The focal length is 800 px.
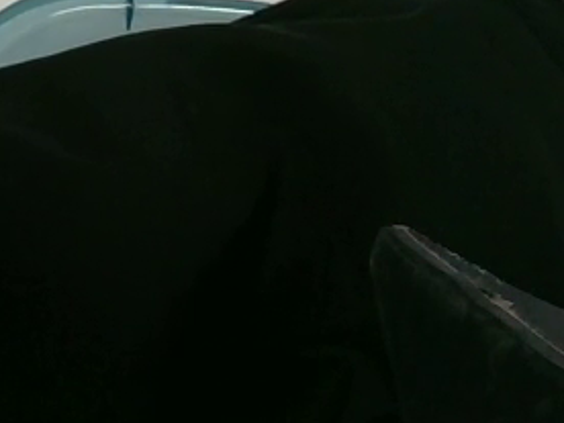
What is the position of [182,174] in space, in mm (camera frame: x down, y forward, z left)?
(-9, 203, 25)

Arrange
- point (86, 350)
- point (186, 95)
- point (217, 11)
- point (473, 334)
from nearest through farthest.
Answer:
point (473, 334) < point (86, 350) < point (186, 95) < point (217, 11)

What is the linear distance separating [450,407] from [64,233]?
104mm

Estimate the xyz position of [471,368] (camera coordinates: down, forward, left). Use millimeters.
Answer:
(21, 114, -24)

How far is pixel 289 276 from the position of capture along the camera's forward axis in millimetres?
209

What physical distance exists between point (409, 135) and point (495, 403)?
0.12 metres

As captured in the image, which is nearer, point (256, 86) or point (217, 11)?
point (256, 86)

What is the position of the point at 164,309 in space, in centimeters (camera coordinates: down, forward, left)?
(2.4, 19.6, 2.9)

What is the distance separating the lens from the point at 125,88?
0.685ft

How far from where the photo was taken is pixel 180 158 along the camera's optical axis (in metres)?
0.20

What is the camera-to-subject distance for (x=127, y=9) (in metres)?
0.32

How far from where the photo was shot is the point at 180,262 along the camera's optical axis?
0.20 m

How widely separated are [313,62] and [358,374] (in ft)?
0.27

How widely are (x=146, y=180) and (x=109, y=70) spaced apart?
35 millimetres

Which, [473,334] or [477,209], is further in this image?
[477,209]

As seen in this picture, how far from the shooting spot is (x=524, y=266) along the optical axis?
215 millimetres

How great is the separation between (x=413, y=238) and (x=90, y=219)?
0.09m

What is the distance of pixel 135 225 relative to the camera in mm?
196

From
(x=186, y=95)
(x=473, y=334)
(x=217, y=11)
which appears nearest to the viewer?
(x=473, y=334)

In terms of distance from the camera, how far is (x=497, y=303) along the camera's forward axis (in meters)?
0.11

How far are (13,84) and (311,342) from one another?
10.2 centimetres

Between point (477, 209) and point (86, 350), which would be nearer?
point (86, 350)

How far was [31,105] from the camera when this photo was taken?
0.652ft
